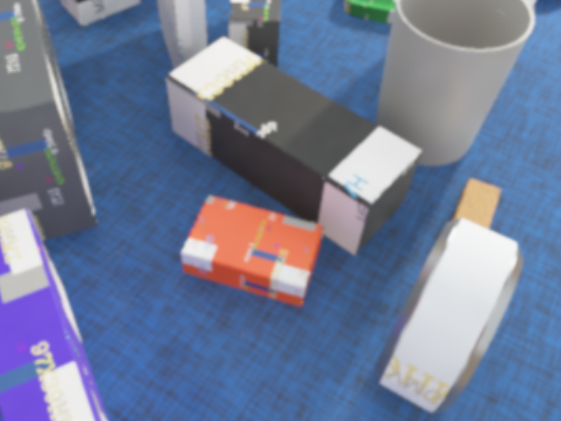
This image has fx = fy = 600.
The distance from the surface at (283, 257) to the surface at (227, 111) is 3.6 in.
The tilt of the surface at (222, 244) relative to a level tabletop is 0 degrees.
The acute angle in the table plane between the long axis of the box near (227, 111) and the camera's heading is 54 degrees.
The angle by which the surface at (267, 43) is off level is 90 degrees.
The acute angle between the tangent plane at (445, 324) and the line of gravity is 53 degrees.
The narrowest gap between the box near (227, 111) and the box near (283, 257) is 0.3 in.
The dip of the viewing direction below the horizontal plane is 53 degrees.
